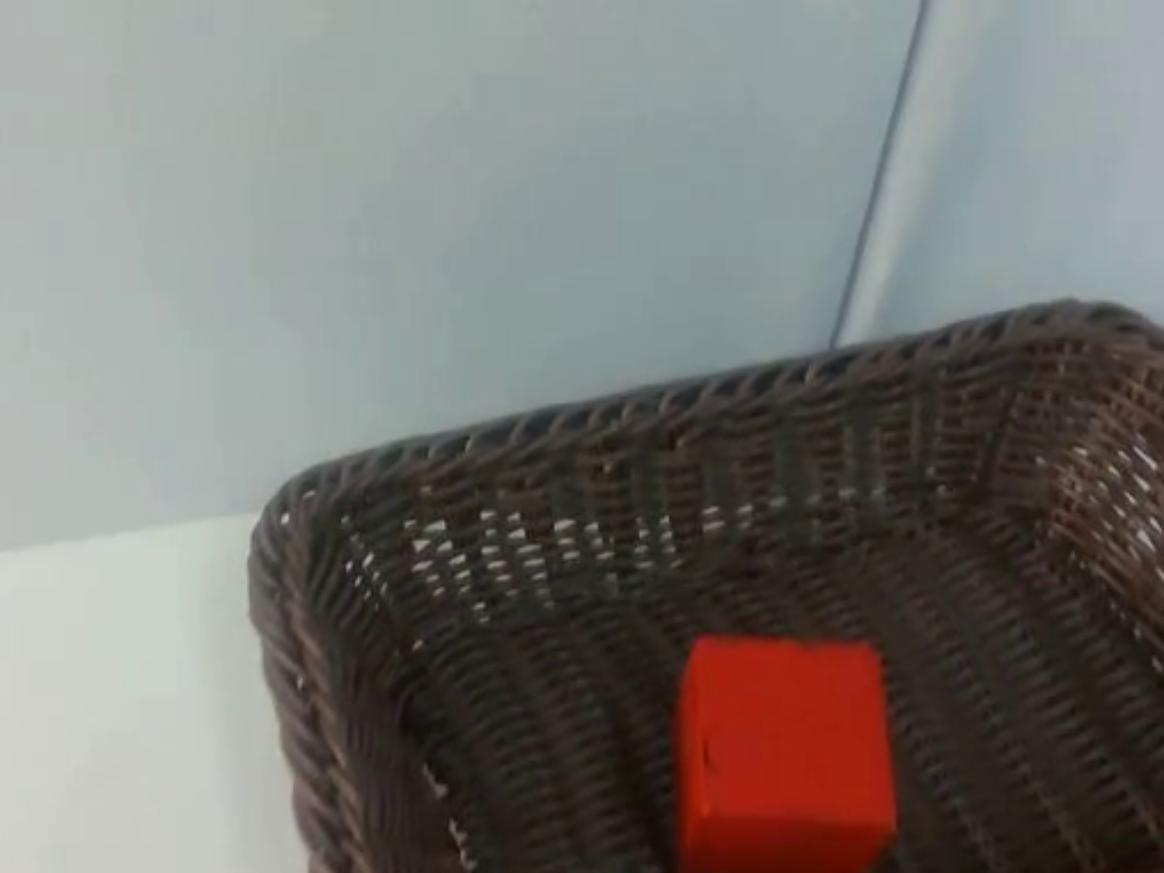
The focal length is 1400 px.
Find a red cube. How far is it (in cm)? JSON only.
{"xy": [784, 764], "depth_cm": 34.6}
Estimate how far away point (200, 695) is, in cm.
42.9
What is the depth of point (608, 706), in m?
0.415
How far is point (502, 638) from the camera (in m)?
0.427
